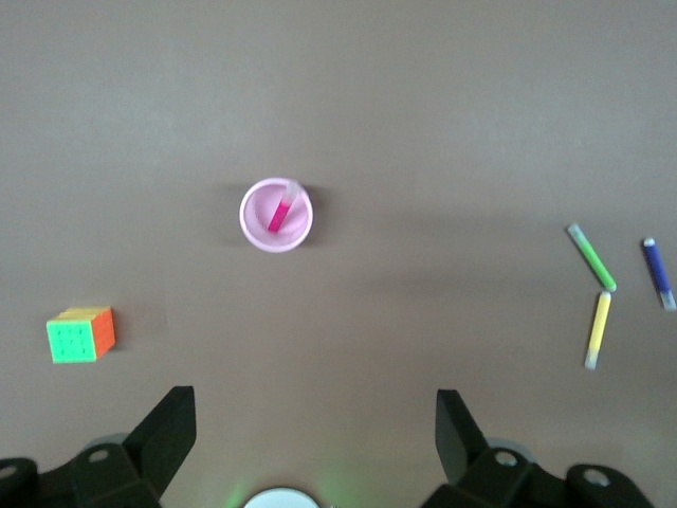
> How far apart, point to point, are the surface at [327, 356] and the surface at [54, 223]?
around 0.450 m
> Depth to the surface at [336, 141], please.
around 0.587 m
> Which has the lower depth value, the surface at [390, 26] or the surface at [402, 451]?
the surface at [390, 26]
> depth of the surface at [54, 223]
around 0.589 m
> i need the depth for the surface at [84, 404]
around 0.652 m
